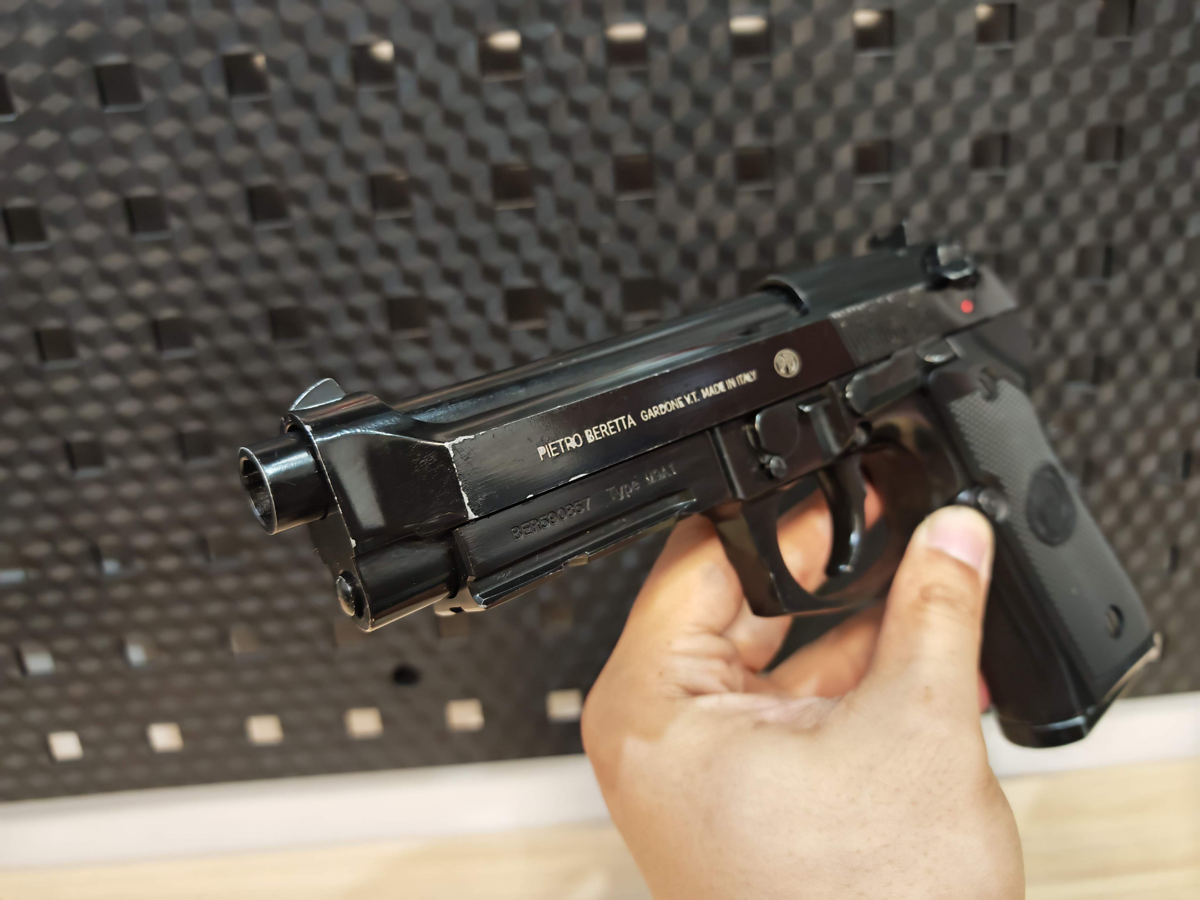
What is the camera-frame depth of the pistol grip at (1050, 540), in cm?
22.6
